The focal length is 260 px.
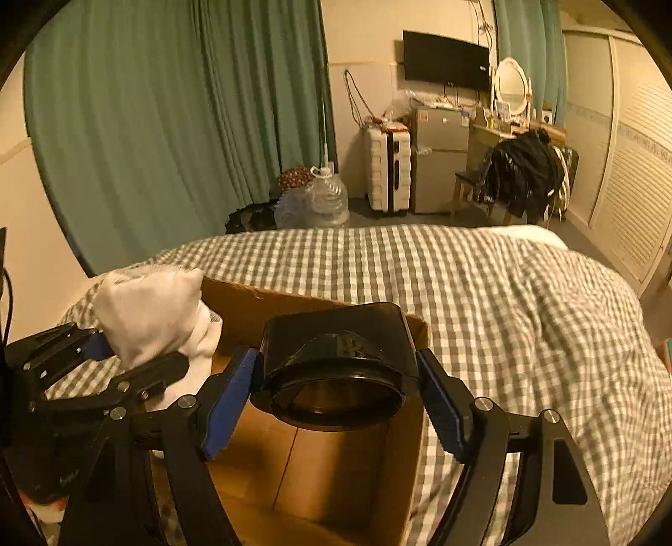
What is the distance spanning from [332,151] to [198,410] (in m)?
2.14

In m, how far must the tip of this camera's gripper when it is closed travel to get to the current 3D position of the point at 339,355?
0.04

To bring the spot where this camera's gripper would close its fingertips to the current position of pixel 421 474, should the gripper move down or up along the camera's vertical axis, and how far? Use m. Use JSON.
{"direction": "down", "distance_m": 0.144}

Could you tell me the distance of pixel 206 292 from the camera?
0.22m

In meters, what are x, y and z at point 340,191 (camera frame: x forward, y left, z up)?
(1.514, -0.026, 0.547)

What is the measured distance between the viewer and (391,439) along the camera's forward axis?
0.20 m

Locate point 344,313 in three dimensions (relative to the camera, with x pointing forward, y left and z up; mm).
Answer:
(107, -3, -14)

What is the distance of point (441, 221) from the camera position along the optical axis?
1.76 metres

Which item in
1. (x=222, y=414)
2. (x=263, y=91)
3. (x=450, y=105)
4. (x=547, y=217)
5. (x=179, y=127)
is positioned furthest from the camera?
(x=263, y=91)

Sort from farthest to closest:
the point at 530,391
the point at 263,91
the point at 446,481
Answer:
the point at 263,91
the point at 530,391
the point at 446,481

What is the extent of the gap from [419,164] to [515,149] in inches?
30.81

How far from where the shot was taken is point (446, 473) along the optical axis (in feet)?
0.58

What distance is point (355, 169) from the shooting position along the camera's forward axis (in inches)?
78.43

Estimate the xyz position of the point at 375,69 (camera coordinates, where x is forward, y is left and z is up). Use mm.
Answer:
(1437, -289, 1575)

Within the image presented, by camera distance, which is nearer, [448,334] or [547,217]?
[448,334]

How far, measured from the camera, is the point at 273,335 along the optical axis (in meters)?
0.10

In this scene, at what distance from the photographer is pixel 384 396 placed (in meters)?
0.11

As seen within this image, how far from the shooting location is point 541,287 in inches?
11.70

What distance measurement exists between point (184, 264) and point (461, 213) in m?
1.78

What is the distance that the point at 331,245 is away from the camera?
0.42 m

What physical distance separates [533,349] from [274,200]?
88.31 inches

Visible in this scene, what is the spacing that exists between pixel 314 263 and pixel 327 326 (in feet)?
0.96

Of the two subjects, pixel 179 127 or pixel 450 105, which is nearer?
pixel 179 127

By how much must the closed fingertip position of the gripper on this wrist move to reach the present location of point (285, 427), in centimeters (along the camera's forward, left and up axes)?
(9.6, 5.2, -11.0)

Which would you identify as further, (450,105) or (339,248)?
(450,105)

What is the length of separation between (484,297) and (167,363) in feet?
1.15

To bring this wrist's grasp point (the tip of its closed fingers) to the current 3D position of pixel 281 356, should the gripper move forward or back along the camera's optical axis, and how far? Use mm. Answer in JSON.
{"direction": "back", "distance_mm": 35}
